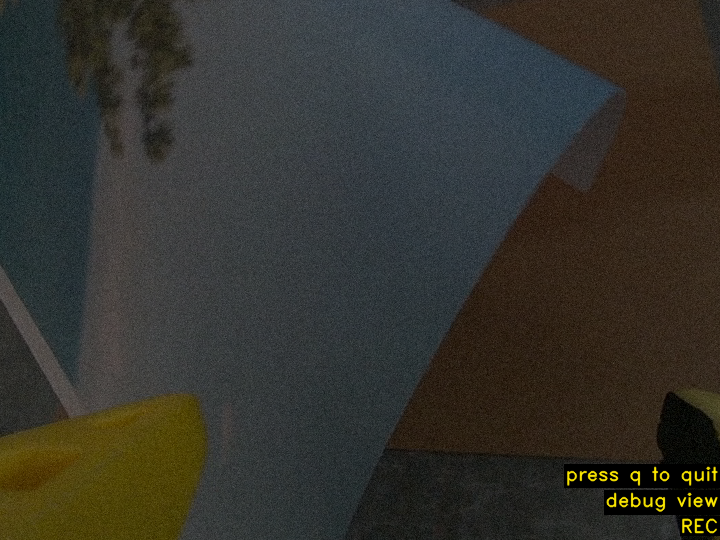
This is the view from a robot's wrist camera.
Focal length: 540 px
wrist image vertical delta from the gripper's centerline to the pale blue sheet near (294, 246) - up by 8 mm
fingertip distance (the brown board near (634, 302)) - 181 mm
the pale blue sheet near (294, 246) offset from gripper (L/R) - left by 34 mm
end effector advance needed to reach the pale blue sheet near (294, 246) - 47 mm
